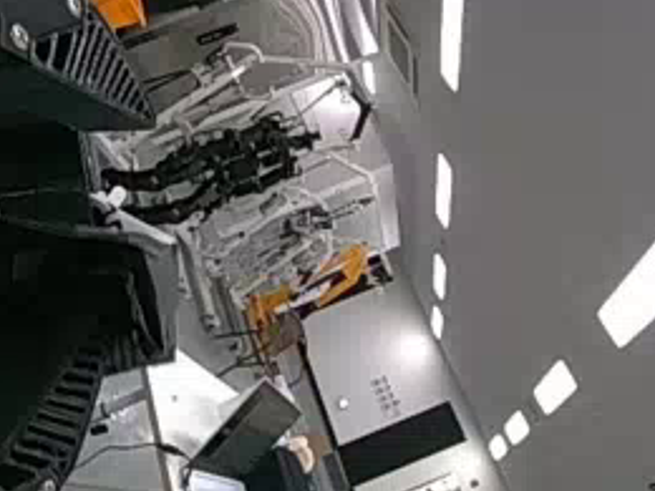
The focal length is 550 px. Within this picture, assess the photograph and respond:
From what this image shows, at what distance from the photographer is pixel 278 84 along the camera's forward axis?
4.790 meters

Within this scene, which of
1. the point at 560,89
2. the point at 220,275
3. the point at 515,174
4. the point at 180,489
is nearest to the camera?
the point at 180,489

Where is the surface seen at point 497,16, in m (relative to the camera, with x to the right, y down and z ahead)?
(1.114, -1.501, 3.558)

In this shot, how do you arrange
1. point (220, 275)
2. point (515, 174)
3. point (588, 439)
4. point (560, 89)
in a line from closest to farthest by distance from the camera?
1. point (560, 89)
2. point (515, 174)
3. point (588, 439)
4. point (220, 275)

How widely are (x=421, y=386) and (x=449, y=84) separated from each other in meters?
4.851

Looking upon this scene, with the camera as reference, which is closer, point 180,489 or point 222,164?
point 180,489

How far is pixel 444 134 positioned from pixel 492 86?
4.642 feet

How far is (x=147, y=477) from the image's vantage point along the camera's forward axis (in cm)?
270.8

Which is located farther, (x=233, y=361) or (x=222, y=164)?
(x=233, y=361)

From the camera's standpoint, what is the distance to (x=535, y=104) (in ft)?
11.518

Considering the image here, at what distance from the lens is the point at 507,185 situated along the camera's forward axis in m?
4.451

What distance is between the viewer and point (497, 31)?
3633mm

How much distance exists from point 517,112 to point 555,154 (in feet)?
1.526

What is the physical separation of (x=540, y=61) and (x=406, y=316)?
5.237 meters

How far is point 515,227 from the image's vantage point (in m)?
4.628

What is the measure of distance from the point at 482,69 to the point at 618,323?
2049 millimetres

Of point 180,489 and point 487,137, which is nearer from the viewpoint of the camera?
point 180,489

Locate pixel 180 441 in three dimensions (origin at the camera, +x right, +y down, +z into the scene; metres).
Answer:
(-0.301, 0.404, 1.120)

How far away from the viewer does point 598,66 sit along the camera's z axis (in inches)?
107.96

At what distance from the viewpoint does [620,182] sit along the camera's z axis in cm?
292.7

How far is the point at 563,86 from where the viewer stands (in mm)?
3133

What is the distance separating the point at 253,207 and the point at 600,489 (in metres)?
4.171

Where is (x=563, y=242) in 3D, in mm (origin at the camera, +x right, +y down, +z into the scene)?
(1685, -18, 3867)
